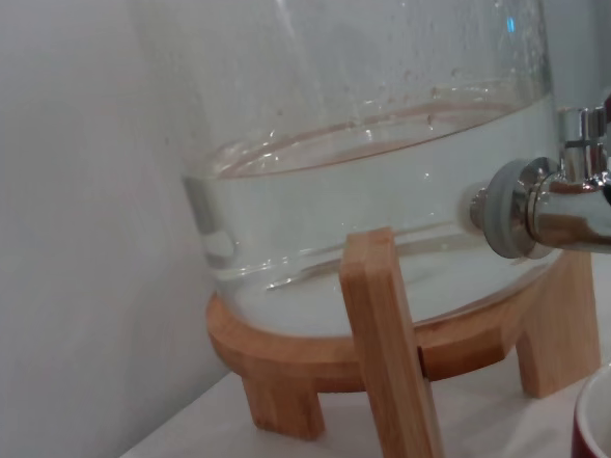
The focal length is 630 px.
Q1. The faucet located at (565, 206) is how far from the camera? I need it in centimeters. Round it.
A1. Estimated at 19cm.

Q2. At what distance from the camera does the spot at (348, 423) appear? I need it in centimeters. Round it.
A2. Approximately 34cm.

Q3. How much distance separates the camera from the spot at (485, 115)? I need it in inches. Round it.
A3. Roughly 8in.

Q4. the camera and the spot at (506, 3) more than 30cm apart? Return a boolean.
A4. false

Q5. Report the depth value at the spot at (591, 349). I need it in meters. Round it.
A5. The depth is 0.32m.

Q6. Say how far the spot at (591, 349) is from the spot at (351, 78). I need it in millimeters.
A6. It's about 209mm.

